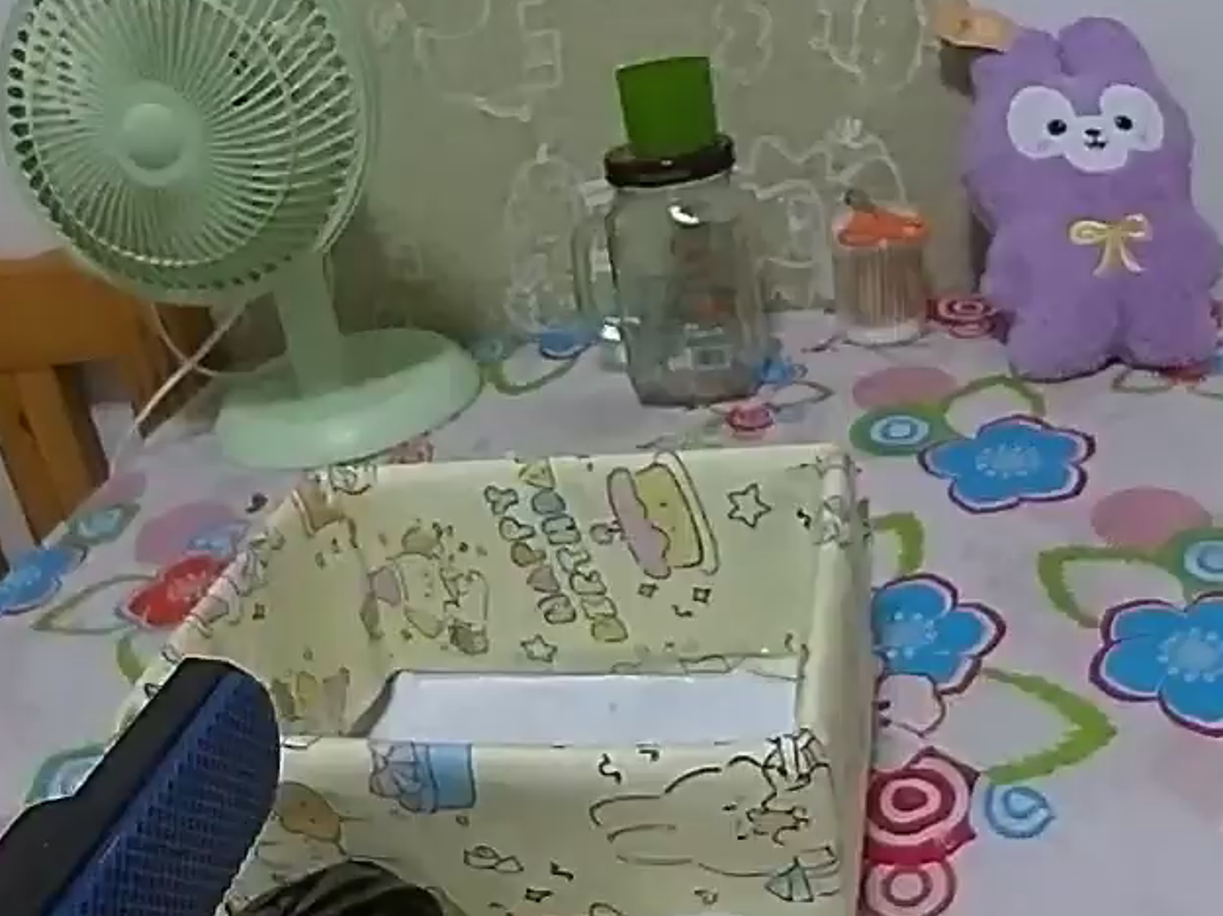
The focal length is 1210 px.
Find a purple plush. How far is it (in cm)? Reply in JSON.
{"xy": [1081, 145], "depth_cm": 65.0}
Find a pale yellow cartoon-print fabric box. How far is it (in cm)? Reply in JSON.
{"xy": [634, 560], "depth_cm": 40.5}
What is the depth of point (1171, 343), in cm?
63.1
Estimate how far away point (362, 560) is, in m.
0.42
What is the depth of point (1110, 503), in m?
0.52
